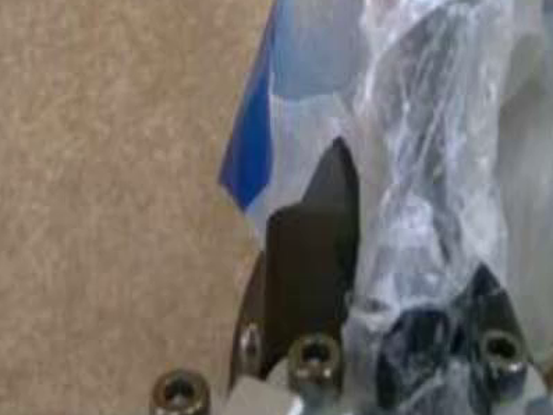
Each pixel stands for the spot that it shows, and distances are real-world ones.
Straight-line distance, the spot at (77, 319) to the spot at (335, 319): 0.358 m.
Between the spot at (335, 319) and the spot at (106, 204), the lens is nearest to the spot at (335, 319).
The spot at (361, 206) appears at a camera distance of 0.117 m.
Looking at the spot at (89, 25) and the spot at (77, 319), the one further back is the spot at (89, 25).
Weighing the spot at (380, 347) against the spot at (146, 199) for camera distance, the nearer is the spot at (380, 347).
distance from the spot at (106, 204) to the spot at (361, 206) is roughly 0.381 m
